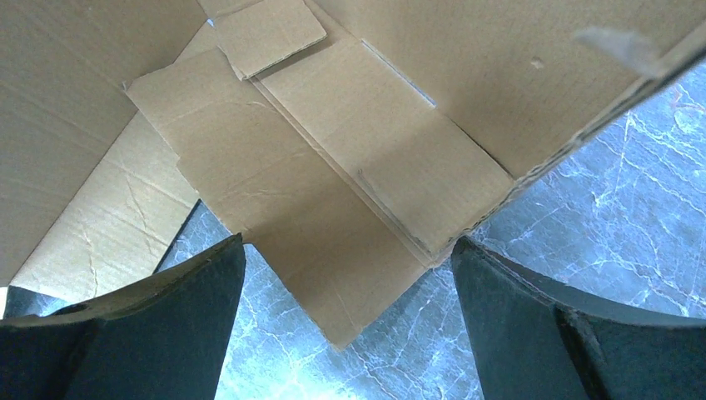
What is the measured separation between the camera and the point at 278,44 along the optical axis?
18.0cm

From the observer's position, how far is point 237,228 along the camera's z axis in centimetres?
16.5

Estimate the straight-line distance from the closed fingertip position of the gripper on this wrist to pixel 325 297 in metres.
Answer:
0.028

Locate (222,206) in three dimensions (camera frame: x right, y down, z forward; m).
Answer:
(-0.060, 0.002, 0.168)

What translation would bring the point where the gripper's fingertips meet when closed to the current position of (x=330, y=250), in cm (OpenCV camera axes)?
(-0.8, 0.5, 1.3)

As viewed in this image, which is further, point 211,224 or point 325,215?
point 211,224

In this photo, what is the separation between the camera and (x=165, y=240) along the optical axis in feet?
0.655

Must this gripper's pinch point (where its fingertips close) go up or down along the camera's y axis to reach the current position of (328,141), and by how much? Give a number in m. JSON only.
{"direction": "up", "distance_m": 0.046}

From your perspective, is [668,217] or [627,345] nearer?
[627,345]

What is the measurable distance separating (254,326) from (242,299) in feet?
0.049

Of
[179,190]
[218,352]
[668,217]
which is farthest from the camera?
[179,190]

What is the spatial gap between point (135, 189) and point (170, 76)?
0.068 m

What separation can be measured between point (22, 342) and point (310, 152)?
5.37 inches

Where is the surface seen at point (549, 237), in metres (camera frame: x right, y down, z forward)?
(0.095, 0.018, 0.171)

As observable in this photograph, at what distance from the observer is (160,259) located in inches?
7.79

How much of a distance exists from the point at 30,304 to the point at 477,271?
0.789ft

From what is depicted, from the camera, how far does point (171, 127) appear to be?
0.180 m

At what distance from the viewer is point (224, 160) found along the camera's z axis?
0.175 m

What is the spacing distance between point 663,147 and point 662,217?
0.035 metres

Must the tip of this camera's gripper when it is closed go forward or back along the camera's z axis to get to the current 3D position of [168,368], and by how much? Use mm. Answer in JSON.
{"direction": "back", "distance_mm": 63}

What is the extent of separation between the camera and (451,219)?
0.510 ft

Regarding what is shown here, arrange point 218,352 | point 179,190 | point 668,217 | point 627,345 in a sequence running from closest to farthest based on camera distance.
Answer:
point 627,345, point 218,352, point 668,217, point 179,190

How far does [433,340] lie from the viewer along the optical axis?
0.169 m

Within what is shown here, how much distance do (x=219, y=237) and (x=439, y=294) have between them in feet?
0.392

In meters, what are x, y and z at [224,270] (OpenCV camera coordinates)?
(-0.044, 0.024, 0.124)

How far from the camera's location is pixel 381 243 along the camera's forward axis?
0.163 meters
